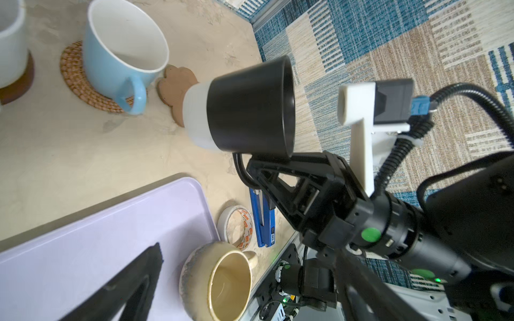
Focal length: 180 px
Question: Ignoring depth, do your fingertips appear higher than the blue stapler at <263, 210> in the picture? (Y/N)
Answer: N.

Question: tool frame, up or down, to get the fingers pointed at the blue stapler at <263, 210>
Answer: Go down.

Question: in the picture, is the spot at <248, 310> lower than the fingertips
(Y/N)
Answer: Y.

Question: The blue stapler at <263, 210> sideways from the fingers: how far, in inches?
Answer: For the blue stapler at <263, 210>: 1.8in right.

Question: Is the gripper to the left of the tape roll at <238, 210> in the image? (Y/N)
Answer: N.

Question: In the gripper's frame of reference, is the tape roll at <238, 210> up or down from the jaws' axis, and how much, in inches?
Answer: It's 7.9in down in the gripper's frame.

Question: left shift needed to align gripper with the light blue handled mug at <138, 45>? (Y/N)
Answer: Y.

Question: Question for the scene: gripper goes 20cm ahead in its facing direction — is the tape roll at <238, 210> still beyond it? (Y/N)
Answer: Y.

